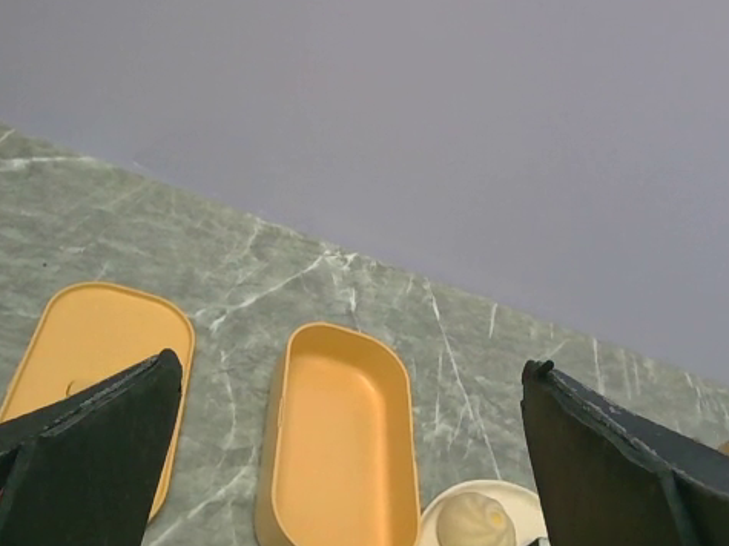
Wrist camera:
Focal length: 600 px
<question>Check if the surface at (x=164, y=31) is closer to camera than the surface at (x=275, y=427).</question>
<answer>no</answer>
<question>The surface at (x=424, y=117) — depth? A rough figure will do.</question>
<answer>55cm</answer>
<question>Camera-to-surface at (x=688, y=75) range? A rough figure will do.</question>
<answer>53cm</answer>
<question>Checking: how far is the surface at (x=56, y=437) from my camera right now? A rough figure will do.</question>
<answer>9cm</answer>
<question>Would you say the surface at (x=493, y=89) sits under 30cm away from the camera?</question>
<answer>no</answer>
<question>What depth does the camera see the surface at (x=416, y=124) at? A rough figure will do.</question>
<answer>55cm</answer>
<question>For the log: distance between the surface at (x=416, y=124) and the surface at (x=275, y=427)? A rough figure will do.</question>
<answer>30cm</answer>
